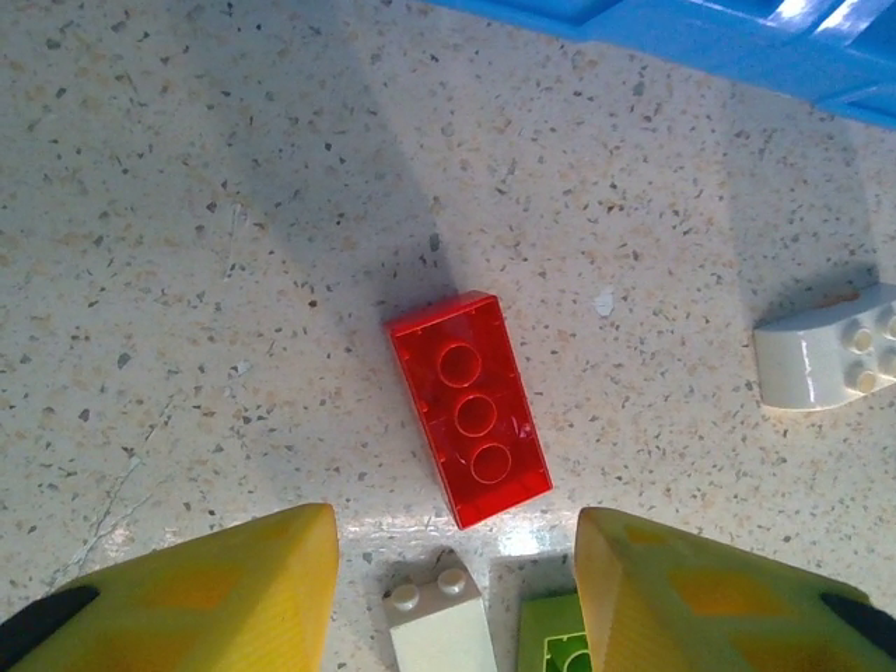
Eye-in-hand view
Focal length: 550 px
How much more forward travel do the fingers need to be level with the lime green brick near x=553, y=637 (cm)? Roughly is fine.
Looks like 5 centimeters.
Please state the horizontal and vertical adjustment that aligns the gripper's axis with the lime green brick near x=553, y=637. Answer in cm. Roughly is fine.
The gripper should go 3 centimeters right and 10 centimeters down.
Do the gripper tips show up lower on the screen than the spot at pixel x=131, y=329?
Yes.
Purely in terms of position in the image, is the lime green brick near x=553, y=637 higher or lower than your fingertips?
The lime green brick near x=553, y=637 is lower in the image.
